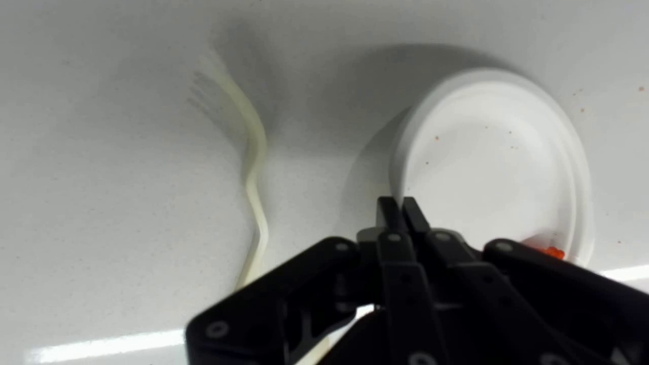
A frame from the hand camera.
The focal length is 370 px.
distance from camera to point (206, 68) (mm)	178
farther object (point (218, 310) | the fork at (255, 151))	fork at (255, 151)
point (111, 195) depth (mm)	179
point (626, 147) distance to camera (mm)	225
